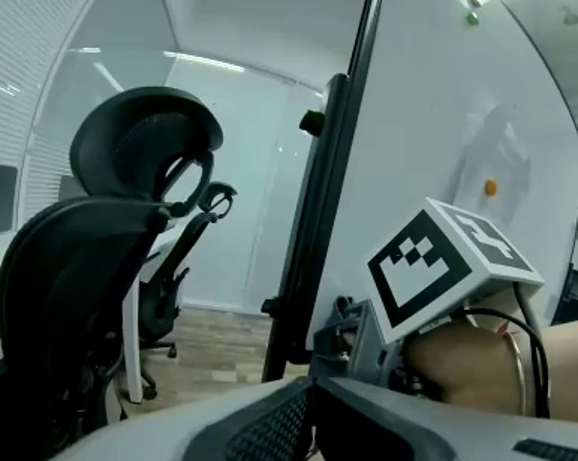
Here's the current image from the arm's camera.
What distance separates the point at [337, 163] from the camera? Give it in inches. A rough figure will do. 9 inches.
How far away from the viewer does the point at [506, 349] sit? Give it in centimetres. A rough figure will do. 8 centimetres.
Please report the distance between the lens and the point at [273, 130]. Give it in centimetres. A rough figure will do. 216 centimetres.
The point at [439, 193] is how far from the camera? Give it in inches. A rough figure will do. 11 inches.
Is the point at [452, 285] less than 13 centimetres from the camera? Yes.
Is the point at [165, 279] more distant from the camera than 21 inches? Yes.
